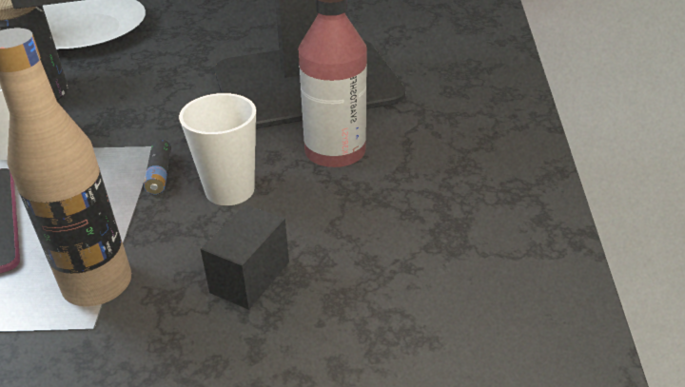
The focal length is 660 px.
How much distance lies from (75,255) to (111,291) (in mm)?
54

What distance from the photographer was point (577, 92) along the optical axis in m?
2.136

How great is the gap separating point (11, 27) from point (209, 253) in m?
0.407

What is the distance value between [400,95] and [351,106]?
15.4 centimetres

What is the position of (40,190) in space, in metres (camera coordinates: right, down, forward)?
(-0.219, -0.002, 0.480)

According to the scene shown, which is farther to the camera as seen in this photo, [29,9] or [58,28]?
[58,28]

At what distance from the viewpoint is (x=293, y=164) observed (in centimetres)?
71.5

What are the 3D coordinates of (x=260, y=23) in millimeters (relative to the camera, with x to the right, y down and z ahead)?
(-123, -256, 991)

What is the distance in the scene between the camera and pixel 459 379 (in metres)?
0.499

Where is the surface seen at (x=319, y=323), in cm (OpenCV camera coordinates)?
(-1.9, 10.7, 54.3)

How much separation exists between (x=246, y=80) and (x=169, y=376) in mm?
437

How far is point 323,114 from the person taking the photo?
669 millimetres

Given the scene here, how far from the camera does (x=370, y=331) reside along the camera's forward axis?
0.536m

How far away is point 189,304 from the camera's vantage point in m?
0.562

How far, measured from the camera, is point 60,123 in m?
0.472

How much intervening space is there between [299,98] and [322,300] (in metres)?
0.319

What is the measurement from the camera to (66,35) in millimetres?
958

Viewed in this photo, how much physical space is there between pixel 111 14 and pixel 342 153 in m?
0.522

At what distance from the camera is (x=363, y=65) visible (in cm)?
65.5
